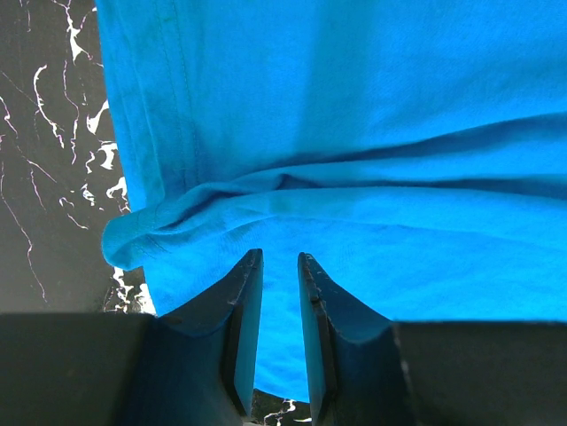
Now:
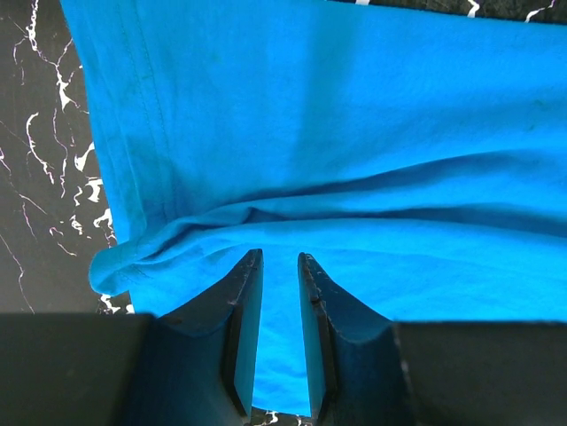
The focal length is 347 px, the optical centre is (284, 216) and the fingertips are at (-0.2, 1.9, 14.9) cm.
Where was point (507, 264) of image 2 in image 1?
out of view
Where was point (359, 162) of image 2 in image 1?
[410, 124]
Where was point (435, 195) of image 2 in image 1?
[497, 164]
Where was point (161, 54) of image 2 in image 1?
out of view
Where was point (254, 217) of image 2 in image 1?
[287, 185]
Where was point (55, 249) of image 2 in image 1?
[65, 222]
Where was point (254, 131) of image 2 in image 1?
[290, 86]
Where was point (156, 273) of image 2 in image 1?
[174, 248]
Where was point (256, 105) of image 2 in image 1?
[294, 55]
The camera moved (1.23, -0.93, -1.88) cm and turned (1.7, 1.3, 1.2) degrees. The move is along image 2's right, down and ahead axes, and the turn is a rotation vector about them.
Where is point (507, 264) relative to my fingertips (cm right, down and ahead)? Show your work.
In image 1: out of view, so can't triangulate
Depth ≈ 17.0 cm
Right of the camera ≈ 11.1 cm
Down from the camera ≈ 2.4 cm
From the fingertips = (right, down, depth) − fingertips = (11.1, 2.4, 17.0) − (-0.2, 1.9, 14.9) = (11.3, 0.5, 2.1) cm
Between the fingers? no
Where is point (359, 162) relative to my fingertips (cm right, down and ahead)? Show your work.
In image 1: (410, 124)
Lens distortion: small
Without the rotation = (410, 124) rotated by (-1.7, -1.3, -1.2) degrees = (398, 133)
Shift in x = 398 − 359 = 39 px
Pixels from centre = 398 − 284 = 114 px
Depth = (focal length × move right − pixels from centre × move ahead) / shift = (347 × 1.23 − 114 × (-1.88)) / 39 = (426.81 − (-214.32)) / 39 = 641.13 / 39 = 16.4 cm
Right of the camera = (x − centre x) × depth / focal length = (359 − 284) × 16.4 / 347 = 3.5 cm
Down from the camera = (y − centre y) × depth / focal length = (162 − 216) × 16.4 / 347 = -2.6 cm
From the fingertips = (right, down, depth) − fingertips = (3.5, -2.6, 16.4) − (-0.2, 1.9, 14.9) = (3.7, -4.5, 1.5) cm
Between the fingers? no
